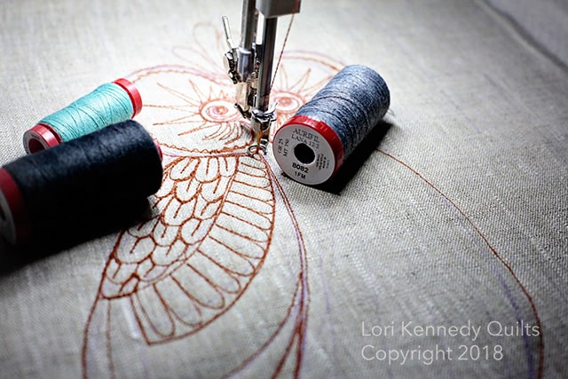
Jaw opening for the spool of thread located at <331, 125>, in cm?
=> 2.3 centimetres
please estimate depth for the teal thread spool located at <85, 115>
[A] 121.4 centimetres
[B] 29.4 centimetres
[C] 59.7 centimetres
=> B
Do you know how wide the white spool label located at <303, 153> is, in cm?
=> 2.4 centimetres
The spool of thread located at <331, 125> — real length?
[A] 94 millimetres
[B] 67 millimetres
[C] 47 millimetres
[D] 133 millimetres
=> C
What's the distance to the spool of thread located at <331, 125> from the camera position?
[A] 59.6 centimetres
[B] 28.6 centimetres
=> B
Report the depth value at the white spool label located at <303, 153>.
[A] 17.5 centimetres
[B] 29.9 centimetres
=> B
